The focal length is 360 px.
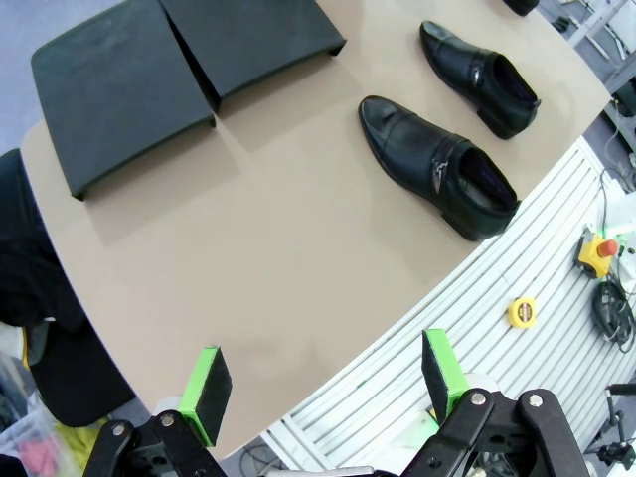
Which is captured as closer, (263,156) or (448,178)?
(448,178)

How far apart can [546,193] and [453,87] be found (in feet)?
1.183

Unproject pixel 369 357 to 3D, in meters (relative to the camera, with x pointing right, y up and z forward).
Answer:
(0.083, -0.189, 0.585)

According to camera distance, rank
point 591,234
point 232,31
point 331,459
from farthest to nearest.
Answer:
point 591,234 → point 331,459 → point 232,31

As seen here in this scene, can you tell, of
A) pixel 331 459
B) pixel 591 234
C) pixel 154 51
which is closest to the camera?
pixel 154 51

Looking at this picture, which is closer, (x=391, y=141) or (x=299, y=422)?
(x=391, y=141)

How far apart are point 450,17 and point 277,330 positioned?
0.701m

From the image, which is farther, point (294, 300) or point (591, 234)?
point (591, 234)

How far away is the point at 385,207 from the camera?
498 millimetres

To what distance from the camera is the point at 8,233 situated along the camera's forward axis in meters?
0.617

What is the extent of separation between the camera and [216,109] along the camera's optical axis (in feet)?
1.602

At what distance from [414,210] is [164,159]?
36.4 cm

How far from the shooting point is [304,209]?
481mm

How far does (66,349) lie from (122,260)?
688 mm

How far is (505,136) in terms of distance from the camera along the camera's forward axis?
552 mm

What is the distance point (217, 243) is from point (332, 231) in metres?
0.152

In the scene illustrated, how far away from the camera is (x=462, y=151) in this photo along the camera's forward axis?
0.427m

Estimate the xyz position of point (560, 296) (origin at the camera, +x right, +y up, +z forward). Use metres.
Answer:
(0.527, -0.114, 0.663)

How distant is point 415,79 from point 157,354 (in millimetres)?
580

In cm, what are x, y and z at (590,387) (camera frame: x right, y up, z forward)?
(63.0, -33.1, 62.3)

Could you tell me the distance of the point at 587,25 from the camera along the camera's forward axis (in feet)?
5.415

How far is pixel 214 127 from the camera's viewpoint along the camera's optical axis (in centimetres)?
48.0

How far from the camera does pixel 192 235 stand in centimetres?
45.1
